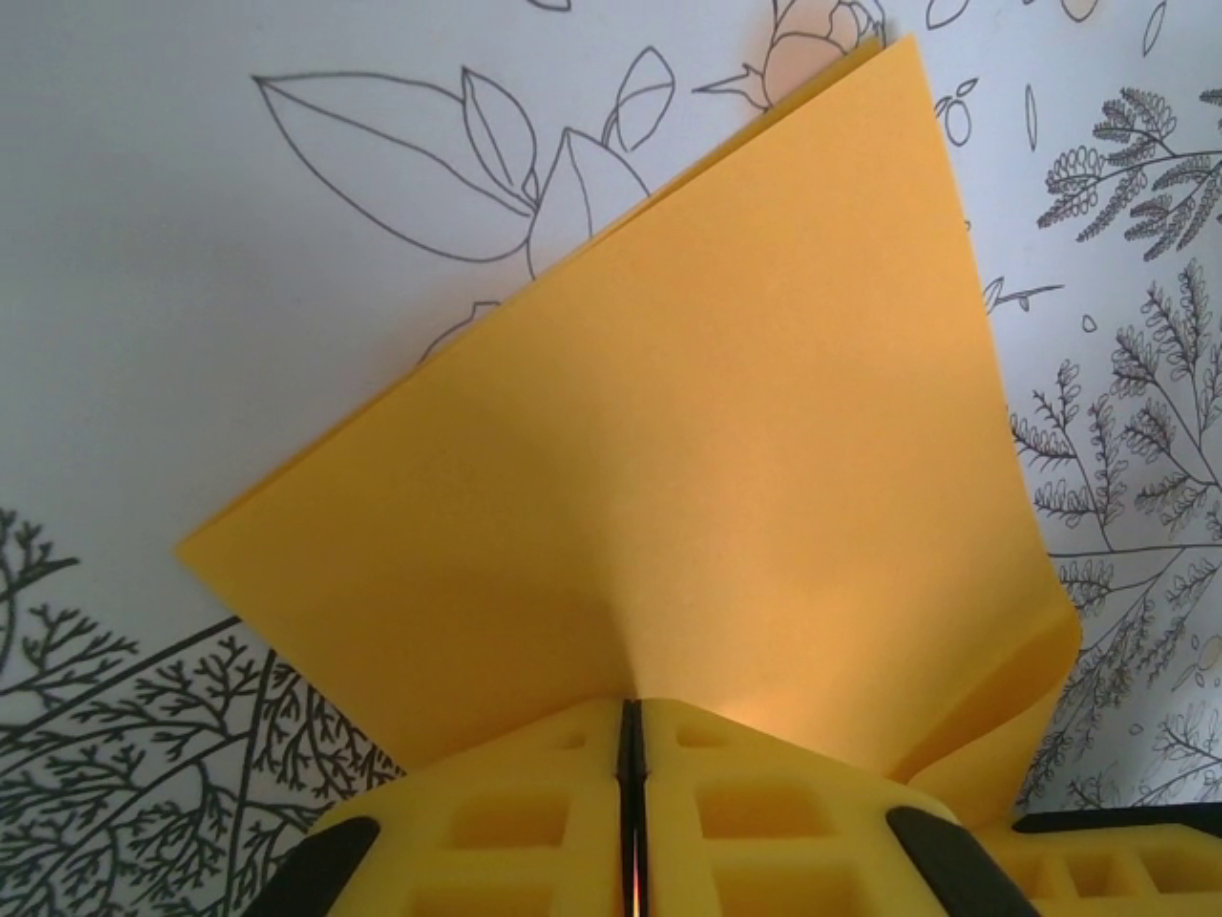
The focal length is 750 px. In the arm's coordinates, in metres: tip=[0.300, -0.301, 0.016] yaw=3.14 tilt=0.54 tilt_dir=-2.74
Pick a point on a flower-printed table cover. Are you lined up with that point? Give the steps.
Flower-printed table cover: pixel (264, 199)
Spot straight below the gripper: (629, 729)
Gap right in the picture ≈ -0.034 m
Gap up in the picture ≈ 0.063 m
Picture right, in the arm's axes = (cos(yaw), sin(yaw)) = (cos(3.14), sin(3.14)) = (-1.000, 0.002)
Picture up, in the arm's axes = (-sin(yaw), cos(yaw)) = (-0.002, -1.000)
Move = gap right × picture right + gap up × picture up = -0.034 × (-1.000, 0.002) + 0.063 × (-0.002, -1.000) = (0.034, -0.063) m
Target = tip + move = (0.300, -0.301) + (0.034, -0.063) = (0.334, -0.364) m
Distance to move = √(0.034² + (-0.063)²) = 0.072 m
Lined up (within 0.02 m)? 0.072 ≥ 0.02, so no
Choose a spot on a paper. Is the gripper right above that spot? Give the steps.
Paper: pixel (655, 488)
Spot straight below the gripper: (629, 729)
Gap right in the picture ≈ 0.004 m
Gap up in the picture ≈ 0.032 m
Picture right, in the arm's axes = (cos(yaw), sin(yaw)) = (cos(3.14), sin(3.14)) = (-1.000, 0.002)
Picture up, in the arm's axes = (-sin(yaw), cos(yaw)) = (-0.002, -1.000)
Move = gap right × picture right + gap up × picture up = 0.004 × (-1.000, 0.002) + 0.032 × (-0.002, -1.000) = (-0.004, -0.032) m
Target = tip + move = (0.300, -0.301) + (-0.004, -0.032) = (0.296, -0.333) m
Distance to move = √((-0.004)² + (-0.032)²) = 0.032 m
Lined up (within 0.02 m)? 0.032 ≥ 0.02, so no
